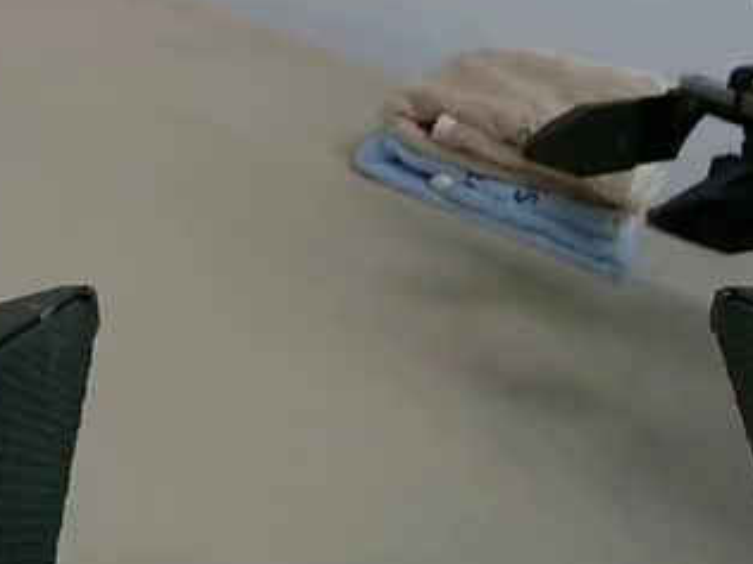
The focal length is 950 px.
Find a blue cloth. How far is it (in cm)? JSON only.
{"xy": [589, 236], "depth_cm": 49.7}
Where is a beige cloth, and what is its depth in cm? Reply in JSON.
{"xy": [475, 113], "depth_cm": 54.3}
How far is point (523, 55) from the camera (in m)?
0.57
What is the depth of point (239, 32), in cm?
78.1
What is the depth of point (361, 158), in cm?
53.3
